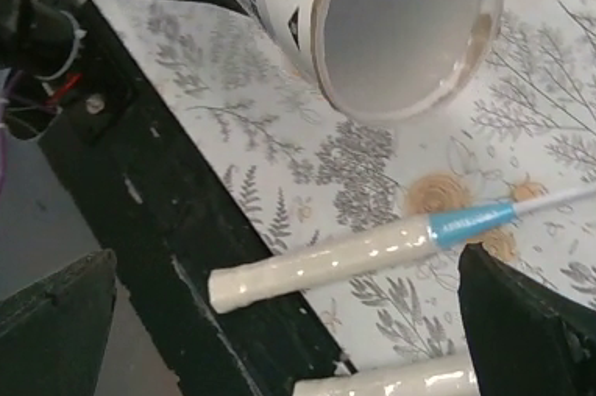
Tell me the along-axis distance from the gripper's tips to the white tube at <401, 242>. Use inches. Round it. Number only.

5

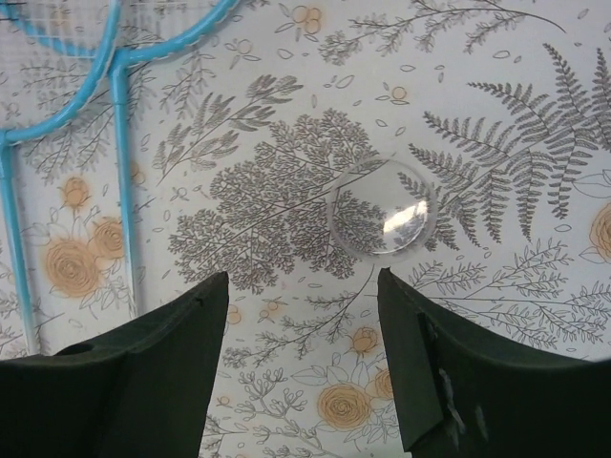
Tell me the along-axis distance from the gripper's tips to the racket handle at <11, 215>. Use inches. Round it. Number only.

4

